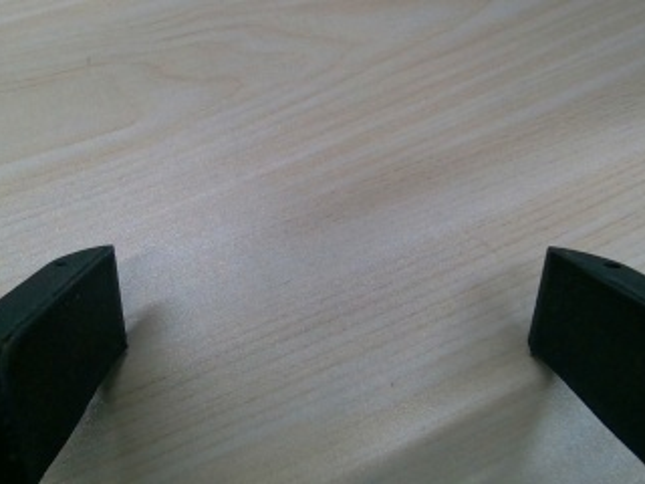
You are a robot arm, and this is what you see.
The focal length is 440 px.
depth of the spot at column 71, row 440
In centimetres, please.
8.7
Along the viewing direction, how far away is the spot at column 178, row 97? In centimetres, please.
12.8
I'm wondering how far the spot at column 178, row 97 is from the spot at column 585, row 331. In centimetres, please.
11.7
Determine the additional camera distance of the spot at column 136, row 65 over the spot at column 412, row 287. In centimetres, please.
2.6
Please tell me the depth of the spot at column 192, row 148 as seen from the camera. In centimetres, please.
12.0
